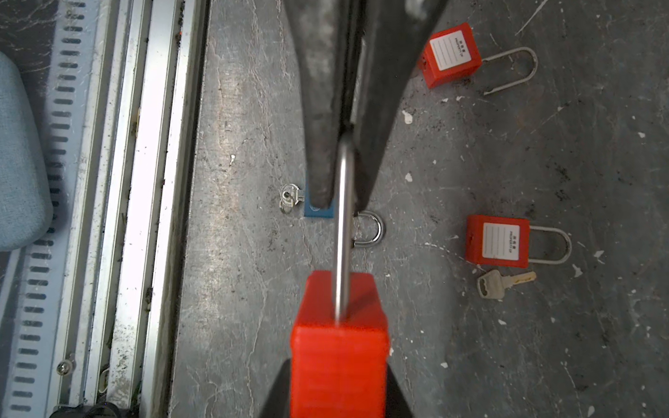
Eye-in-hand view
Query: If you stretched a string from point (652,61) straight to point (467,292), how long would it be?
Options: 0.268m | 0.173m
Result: 0.268m
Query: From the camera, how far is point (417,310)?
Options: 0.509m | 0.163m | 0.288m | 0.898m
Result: 0.288m
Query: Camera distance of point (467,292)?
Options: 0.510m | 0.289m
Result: 0.289m
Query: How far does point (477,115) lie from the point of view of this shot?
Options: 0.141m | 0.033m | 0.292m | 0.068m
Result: 0.292m
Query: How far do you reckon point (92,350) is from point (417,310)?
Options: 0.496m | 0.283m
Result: 0.283m
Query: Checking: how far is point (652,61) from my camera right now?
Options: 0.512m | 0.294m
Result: 0.294m
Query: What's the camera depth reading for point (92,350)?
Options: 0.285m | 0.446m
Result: 0.285m
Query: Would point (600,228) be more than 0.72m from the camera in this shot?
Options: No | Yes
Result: No
